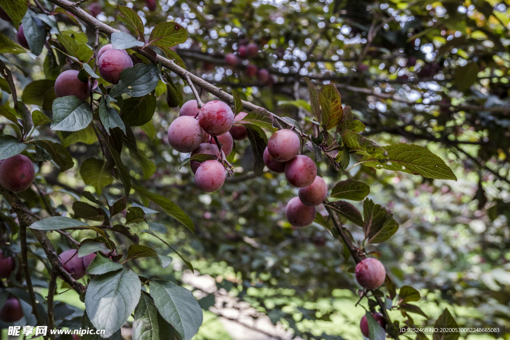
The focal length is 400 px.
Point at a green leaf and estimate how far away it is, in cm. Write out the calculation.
Pixel: (413, 162)
Edges: (364, 157), (455, 176)
Span in pixels = √((455 − 364)² + (176 − 157)²) = 93 px
True span ≈ 7.6 cm
Distance from the camera = focal length × true span / span in pixels = 400 × 7.6 / 93 = 32.7 cm
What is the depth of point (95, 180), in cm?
44.7
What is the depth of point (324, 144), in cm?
33.5
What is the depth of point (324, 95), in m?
0.32
